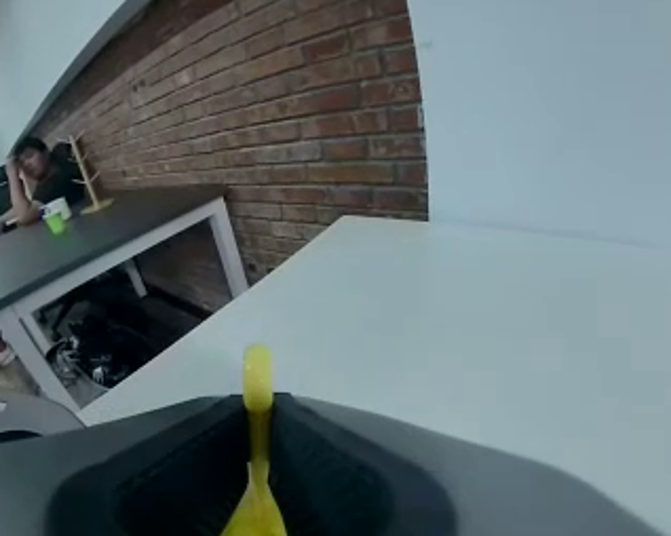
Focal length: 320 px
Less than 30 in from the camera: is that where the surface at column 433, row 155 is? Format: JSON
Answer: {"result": true}
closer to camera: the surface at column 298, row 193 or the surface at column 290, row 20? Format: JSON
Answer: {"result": "surface at column 290, row 20"}
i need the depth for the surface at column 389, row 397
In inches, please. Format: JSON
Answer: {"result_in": 9.5}
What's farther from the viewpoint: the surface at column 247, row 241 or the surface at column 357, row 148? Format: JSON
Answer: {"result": "surface at column 247, row 241"}
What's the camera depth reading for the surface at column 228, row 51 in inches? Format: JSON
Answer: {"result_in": 27.3}
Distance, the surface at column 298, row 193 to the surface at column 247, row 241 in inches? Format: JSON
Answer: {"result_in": 11.9}
